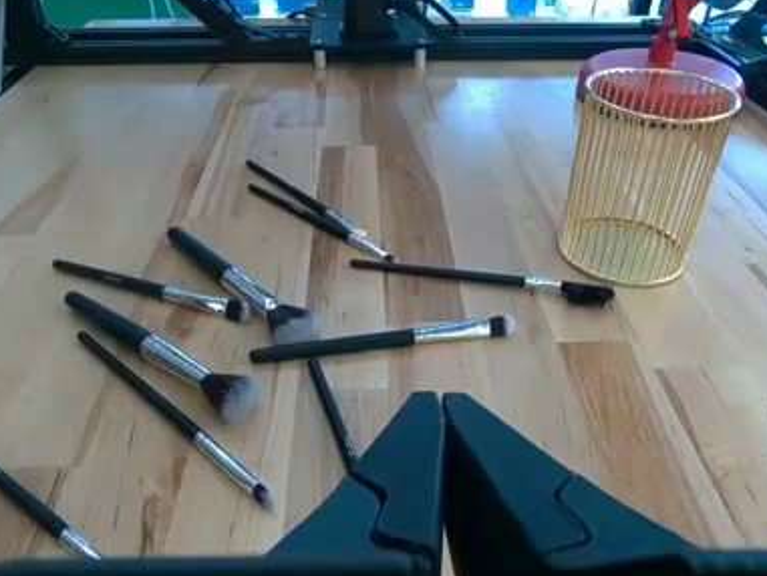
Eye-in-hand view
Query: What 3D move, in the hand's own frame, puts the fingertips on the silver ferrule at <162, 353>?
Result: You'd move 120 mm left, 75 mm down and 188 mm forward.
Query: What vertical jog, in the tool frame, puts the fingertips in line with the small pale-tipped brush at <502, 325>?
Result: It's 73 mm down.
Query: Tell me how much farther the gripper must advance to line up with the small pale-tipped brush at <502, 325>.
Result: Around 220 mm forward.
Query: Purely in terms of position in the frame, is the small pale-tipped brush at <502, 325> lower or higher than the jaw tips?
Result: In the frame, the small pale-tipped brush at <502, 325> appears higher than the jaw tips.
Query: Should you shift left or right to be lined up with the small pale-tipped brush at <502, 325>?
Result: I'm going with right.
